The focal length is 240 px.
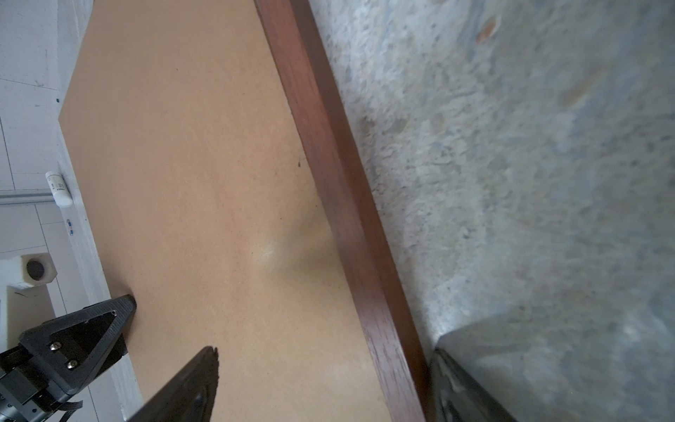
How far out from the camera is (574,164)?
0.211ft

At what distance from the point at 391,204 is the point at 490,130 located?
0.039 m

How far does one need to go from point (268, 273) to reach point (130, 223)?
186 mm

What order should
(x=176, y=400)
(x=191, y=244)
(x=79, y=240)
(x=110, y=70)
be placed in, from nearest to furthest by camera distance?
(x=176, y=400) → (x=191, y=244) → (x=110, y=70) → (x=79, y=240)

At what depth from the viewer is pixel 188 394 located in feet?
0.238

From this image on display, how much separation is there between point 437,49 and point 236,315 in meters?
0.160

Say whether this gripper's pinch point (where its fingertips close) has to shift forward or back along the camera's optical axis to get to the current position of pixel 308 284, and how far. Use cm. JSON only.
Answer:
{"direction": "forward", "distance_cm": 2.2}

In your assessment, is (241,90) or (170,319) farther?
(170,319)

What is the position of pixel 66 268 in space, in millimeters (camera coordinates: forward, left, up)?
(702, 773, -113)

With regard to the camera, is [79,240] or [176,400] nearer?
[176,400]

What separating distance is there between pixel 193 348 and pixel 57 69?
0.541 meters

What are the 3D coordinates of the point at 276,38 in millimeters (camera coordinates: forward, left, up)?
(99, 21, 74)

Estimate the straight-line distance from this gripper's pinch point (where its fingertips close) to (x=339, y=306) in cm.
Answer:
2.3

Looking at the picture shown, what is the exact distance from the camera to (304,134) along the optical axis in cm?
9.9

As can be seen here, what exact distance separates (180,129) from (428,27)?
14.2 centimetres

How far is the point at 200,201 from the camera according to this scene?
14.8 centimetres

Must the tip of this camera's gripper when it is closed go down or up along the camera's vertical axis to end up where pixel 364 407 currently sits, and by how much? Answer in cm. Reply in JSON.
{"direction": "down", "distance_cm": 3.0}

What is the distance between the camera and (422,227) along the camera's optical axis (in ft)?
0.297

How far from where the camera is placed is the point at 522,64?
0.067 m

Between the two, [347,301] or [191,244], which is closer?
[347,301]

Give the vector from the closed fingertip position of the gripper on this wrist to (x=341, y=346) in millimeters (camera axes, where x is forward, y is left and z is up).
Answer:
(18, -8, -3)

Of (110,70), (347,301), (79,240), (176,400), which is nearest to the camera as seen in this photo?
(176,400)

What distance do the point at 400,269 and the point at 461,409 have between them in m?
0.045

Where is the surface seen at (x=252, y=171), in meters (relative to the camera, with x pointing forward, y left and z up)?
(0.119, 0.037, 0.026)

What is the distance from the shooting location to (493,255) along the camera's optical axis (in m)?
0.078

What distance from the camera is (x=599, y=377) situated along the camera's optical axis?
2.66 inches

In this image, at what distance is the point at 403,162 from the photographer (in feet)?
0.297
